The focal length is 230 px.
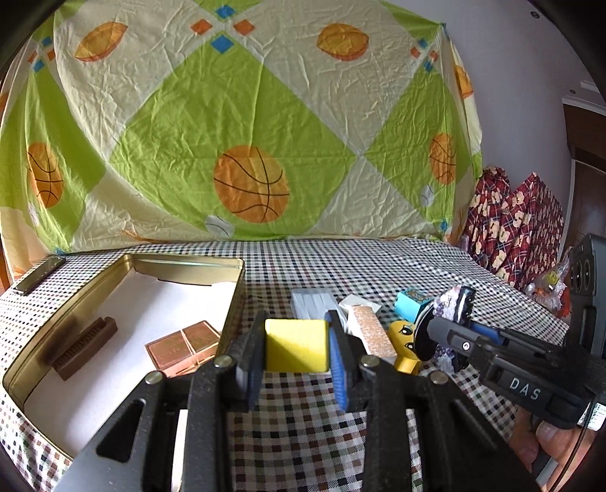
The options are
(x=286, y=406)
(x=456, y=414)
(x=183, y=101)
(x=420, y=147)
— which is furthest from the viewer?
(x=420, y=147)

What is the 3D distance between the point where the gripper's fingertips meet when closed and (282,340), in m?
0.031

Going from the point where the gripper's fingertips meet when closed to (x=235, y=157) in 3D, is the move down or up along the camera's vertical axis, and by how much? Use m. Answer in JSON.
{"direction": "up", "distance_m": 0.230}

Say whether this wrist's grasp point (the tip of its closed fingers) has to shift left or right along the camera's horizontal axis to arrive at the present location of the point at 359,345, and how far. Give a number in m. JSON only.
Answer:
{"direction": "right", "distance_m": 0.027}

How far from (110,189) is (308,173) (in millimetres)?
433

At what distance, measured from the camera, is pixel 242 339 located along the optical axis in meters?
0.093

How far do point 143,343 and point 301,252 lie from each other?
344mm

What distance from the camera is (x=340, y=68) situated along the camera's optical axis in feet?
1.247

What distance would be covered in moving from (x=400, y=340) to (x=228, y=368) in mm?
185

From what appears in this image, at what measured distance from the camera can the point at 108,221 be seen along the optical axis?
14.86 inches

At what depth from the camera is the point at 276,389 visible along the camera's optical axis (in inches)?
7.05

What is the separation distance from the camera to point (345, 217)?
1.750 feet

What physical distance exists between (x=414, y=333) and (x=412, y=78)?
64.7 cm

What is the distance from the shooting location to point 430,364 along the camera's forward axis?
0.204 metres

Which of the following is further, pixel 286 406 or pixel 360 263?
pixel 360 263

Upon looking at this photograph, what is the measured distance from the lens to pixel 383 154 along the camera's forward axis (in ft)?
1.612

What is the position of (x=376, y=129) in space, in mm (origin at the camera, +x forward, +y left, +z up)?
(462, -190, 306)

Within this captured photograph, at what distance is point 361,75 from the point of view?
397 mm

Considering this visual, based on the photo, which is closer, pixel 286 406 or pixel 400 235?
pixel 286 406

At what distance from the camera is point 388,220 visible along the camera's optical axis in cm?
56.8

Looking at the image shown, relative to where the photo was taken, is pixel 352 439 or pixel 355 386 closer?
pixel 355 386

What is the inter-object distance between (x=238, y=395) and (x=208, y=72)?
0.495 m

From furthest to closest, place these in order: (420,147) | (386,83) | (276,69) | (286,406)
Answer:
(420,147), (386,83), (276,69), (286,406)

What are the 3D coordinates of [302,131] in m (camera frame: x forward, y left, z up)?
(0.421, -0.011, 0.260)

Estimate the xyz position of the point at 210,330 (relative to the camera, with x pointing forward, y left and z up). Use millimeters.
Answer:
(209, 85, -71)

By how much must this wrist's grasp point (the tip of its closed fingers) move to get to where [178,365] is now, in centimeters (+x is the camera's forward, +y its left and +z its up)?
(3.5, 10.1, -5.7)

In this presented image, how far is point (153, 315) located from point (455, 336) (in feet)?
1.004
